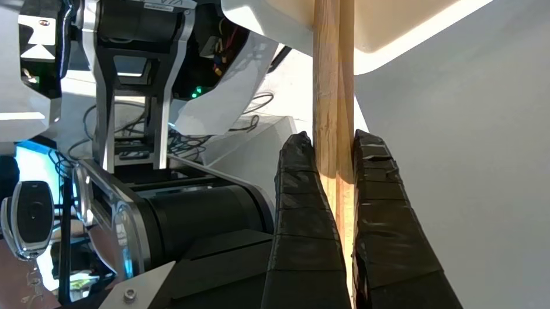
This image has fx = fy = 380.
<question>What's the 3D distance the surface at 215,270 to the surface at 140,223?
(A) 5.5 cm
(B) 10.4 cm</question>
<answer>B</answer>
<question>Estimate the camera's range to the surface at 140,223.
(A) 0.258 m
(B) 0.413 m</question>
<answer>B</answer>
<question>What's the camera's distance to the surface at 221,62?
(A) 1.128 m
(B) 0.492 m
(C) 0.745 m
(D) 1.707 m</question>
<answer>C</answer>
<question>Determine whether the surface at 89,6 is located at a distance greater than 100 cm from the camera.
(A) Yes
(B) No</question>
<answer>B</answer>
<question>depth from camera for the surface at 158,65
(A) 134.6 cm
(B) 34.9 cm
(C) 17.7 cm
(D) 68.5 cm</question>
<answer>D</answer>
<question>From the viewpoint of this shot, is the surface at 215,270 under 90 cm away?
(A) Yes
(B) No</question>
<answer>A</answer>
